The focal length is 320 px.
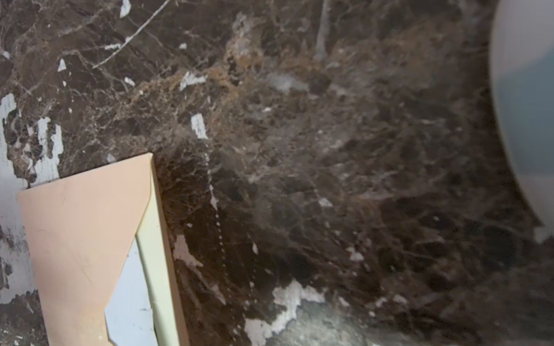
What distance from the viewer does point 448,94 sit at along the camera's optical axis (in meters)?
0.11

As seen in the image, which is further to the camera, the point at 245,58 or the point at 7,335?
the point at 7,335

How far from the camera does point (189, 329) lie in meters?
0.15

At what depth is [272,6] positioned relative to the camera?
12.8cm

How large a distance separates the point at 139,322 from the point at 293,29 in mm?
148

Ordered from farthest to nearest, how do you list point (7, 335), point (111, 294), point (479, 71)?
1. point (7, 335)
2. point (111, 294)
3. point (479, 71)

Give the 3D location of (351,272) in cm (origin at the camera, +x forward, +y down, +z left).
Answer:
(12.5, 3.5, -2.6)

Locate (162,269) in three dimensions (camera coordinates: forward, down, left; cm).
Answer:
(14.6, 4.4, 5.7)

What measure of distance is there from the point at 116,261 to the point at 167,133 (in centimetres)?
7.1

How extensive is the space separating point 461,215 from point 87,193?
0.17 m

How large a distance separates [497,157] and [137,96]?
0.14m

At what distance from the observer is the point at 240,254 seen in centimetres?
13.7

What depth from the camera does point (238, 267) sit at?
138 millimetres

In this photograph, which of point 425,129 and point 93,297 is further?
point 93,297

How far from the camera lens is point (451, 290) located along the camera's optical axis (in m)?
0.12

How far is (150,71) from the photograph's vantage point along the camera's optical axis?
0.14 metres

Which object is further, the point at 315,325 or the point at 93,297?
the point at 93,297

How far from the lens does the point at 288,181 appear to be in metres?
0.13

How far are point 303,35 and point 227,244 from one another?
0.09 m

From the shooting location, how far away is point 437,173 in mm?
116

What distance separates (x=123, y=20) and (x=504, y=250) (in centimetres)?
17.5

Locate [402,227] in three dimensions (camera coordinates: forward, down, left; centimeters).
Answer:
(12.0, 1.8, -4.1)

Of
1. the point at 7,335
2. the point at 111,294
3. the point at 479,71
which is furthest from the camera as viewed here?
the point at 7,335
